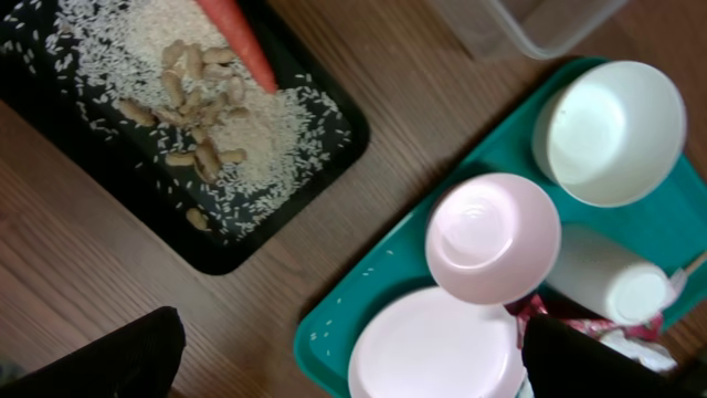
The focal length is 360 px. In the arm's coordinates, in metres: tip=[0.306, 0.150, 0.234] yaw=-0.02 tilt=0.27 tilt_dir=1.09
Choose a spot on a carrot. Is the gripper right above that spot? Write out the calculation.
Carrot: at (244, 49)
Going straight down, the gripper lands at: (322, 186)
Error right in the image ≈ -0.059 m
Error up in the image ≈ 0.109 m
Image right, in the arm's axes = (cos(yaw), sin(yaw)) = (cos(-0.02), sin(-0.02)) = (1.000, -0.020)
Image up, in the arm's axes = (-sin(yaw), cos(yaw)) = (0.020, 1.000)
Move = error right × image right + error up × image up = -0.059 × (1.000, -0.020) + 0.109 × (0.020, 1.000) = (-0.057, 0.110) m
Goal = tip + move = (0.306, 0.150) + (-0.057, 0.110) = (0.249, 0.260) m
Length of the move = √((-0.057)² + 0.110²) = 0.124 m
Lined up (within 0.02 m)? 0.124 ≥ 0.02, so no
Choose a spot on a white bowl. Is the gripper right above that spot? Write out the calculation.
White bowl: at (612, 121)
Going straight down, the gripper lands at: (322, 186)
Error right in the image ≈ 0.275 m
Error up in the image ≈ 0.059 m
Image right, in the arm's axes = (cos(yaw), sin(yaw)) = (cos(-0.02), sin(-0.02)) = (1.000, -0.020)
Image up, in the arm's axes = (-sin(yaw), cos(yaw)) = (0.020, 1.000)
Move = error right × image right + error up × image up = 0.275 × (1.000, -0.020) + 0.059 × (0.020, 1.000) = (0.276, 0.053) m
Goal = tip + move = (0.306, 0.150) + (0.276, 0.053) = (0.582, 0.203) m
Length of the move = √(0.276² + 0.053²) = 0.281 m
Lined up (within 0.02 m)? 0.281 ≥ 0.02, so no
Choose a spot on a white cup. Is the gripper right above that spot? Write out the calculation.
White cup: at (602, 275)
Going straight down, the gripper lands at: (322, 186)
Error right in the image ≈ 0.228 m
Error up in the image ≈ -0.067 m
Image right, in the arm's axes = (cos(yaw), sin(yaw)) = (cos(-0.02), sin(-0.02)) = (1.000, -0.020)
Image up, in the arm's axes = (-sin(yaw), cos(yaw)) = (0.020, 1.000)
Move = error right × image right + error up × image up = 0.228 × (1.000, -0.020) + (-0.067) × (0.020, 1.000) = (0.227, -0.072) m
Goal = tip + move = (0.306, 0.150) + (0.227, -0.072) = (0.533, 0.078) m
Length of the move = √(0.227² + (-0.072)²) = 0.238 m
Lined up (within 0.02 m)? 0.238 ≥ 0.02, so no
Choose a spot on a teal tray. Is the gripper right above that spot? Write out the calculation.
Teal tray: at (658, 226)
Going straight down, the gripper lands at: (322, 186)
Error right in the image ≈ 0.354 m
Error up in the image ≈ -0.049 m
Image right, in the arm's axes = (cos(yaw), sin(yaw)) = (cos(-0.02), sin(-0.02)) = (1.000, -0.020)
Image up, in the arm's axes = (-sin(yaw), cos(yaw)) = (0.020, 1.000)
Move = error right × image right + error up × image up = 0.354 × (1.000, -0.020) + (-0.049) × (0.020, 1.000) = (0.353, -0.056) m
Goal = tip + move = (0.306, 0.150) + (0.353, -0.056) = (0.659, 0.094) m
Length of the move = √(0.353² + (-0.056)²) = 0.357 m
Lined up (within 0.02 m)? 0.357 ≥ 0.02, so no
